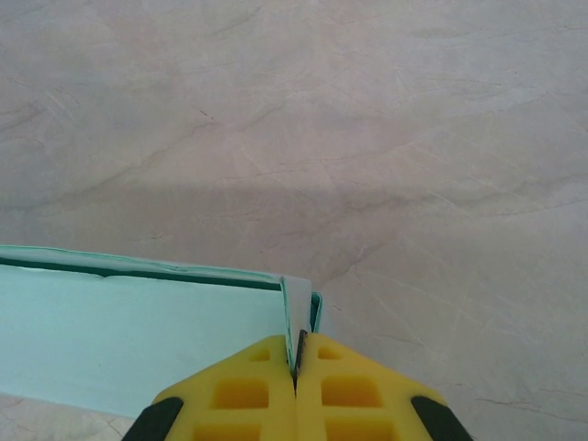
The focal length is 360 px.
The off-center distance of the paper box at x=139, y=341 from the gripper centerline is 1.7 inches to the left.
